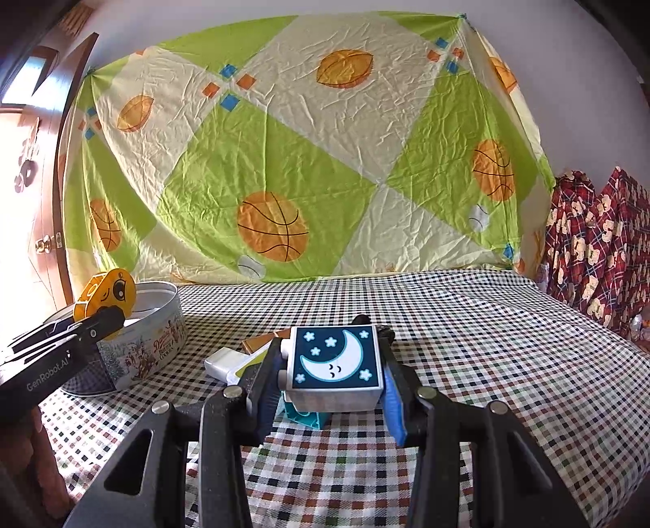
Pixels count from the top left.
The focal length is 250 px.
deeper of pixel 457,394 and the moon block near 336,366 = pixel 457,394
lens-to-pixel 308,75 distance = 42 cm
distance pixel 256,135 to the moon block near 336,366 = 53 cm
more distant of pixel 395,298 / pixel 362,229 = pixel 362,229
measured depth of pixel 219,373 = 22 cm
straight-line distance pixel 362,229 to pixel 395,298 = 18 cm
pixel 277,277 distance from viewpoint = 58 cm
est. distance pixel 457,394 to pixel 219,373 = 23 cm
